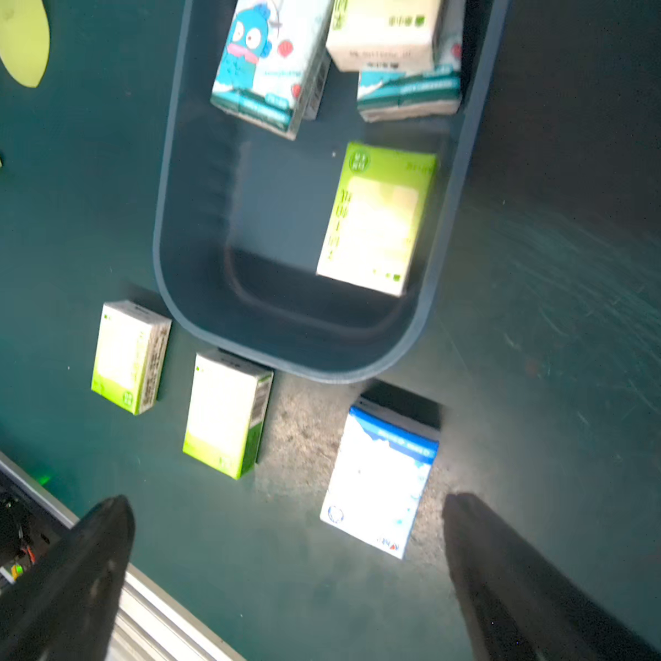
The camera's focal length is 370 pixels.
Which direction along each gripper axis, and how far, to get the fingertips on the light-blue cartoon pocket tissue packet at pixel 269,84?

7 mm left, 102 mm up, 176 mm forward

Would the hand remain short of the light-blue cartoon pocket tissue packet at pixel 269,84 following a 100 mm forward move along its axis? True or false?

true

